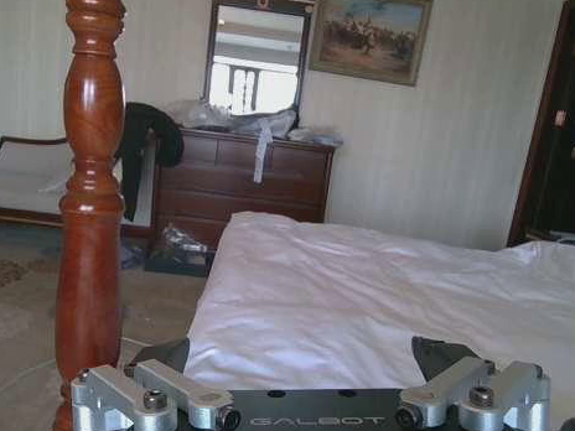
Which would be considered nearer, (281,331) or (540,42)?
(281,331)

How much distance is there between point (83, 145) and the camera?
65.1 centimetres

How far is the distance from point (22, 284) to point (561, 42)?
3905mm

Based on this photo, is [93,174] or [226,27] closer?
[93,174]

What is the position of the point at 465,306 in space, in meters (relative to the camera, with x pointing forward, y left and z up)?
(1.108, -0.403, -0.207)

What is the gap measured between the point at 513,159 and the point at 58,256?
3376mm

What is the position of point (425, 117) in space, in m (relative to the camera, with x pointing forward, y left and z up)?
(3.764, -1.048, 0.746)

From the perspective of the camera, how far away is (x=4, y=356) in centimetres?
179.2

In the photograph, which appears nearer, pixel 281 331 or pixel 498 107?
pixel 281 331

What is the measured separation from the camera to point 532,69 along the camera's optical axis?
12.289 ft

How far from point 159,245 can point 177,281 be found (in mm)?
450

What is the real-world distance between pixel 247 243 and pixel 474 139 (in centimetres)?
294.1

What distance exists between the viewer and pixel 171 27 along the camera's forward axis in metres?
3.526

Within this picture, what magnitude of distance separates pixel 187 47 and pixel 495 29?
2260 millimetres

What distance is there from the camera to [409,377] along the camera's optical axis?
2.392 feet

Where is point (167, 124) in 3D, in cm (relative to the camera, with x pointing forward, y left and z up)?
(309.5, 75.6, 57.4)

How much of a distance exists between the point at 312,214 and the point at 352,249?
1.814 meters

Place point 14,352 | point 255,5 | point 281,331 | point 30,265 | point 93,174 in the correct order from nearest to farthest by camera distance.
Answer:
point 93,174
point 281,331
point 14,352
point 30,265
point 255,5

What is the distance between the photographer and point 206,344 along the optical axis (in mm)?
756

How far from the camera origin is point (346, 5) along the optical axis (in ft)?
11.707

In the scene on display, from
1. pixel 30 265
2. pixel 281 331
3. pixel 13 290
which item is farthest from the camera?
pixel 30 265

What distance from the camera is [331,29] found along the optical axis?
141.32 inches

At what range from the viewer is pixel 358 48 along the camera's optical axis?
362.9 centimetres
